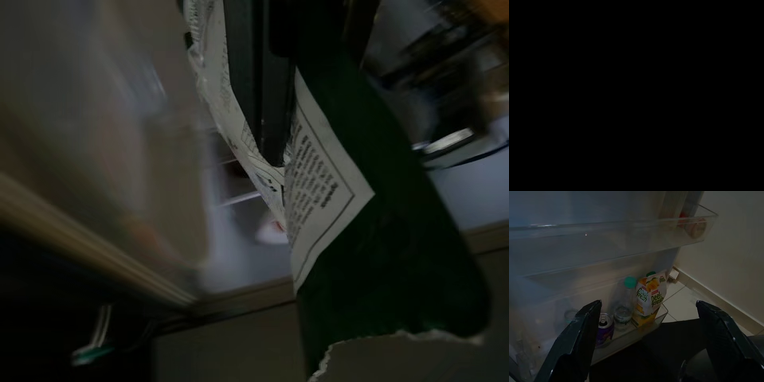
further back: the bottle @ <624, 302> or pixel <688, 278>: pixel <688, 278>
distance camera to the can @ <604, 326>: 44.0 cm
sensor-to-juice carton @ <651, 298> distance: 47.3 cm
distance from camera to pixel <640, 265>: 43.4 cm
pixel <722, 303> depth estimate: 114.4 cm
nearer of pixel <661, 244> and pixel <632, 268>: pixel <661, 244>
